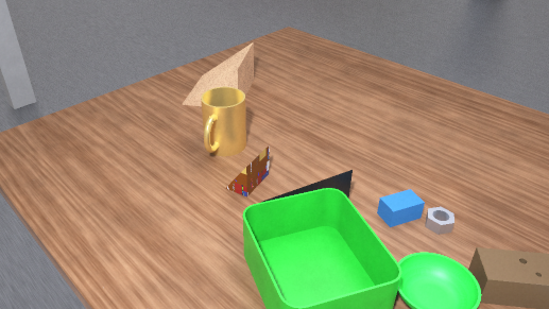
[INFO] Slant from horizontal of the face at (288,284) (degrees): 0
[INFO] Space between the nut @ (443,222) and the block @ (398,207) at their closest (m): 0.006
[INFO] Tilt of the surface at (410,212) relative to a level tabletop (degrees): 89
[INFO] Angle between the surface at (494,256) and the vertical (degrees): 90
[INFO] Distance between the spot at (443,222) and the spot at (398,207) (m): 0.058
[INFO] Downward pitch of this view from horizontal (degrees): 35
